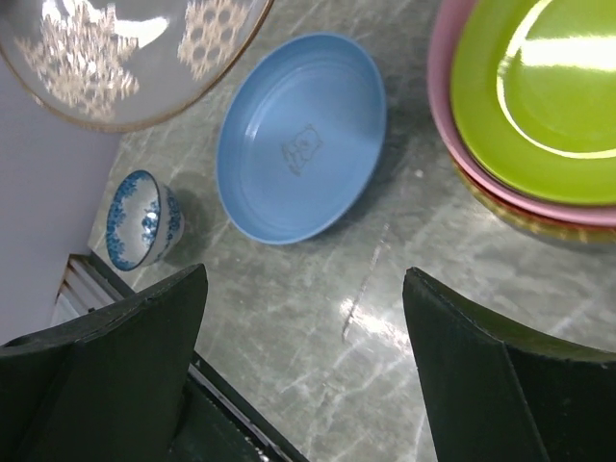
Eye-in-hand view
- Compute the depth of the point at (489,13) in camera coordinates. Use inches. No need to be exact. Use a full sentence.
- The point at (489,13) appears at a camera distance of 9in.
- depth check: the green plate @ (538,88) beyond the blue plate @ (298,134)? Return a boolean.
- False
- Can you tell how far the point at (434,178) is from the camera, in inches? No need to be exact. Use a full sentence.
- The point at (434,178) is at a depth of 11in.
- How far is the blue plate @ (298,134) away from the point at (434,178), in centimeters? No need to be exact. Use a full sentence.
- A string stretched from the blue plate @ (298,134) to the point at (434,178) would measure 15cm.
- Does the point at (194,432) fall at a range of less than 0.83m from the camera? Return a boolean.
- True
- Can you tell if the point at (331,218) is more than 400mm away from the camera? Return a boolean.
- False
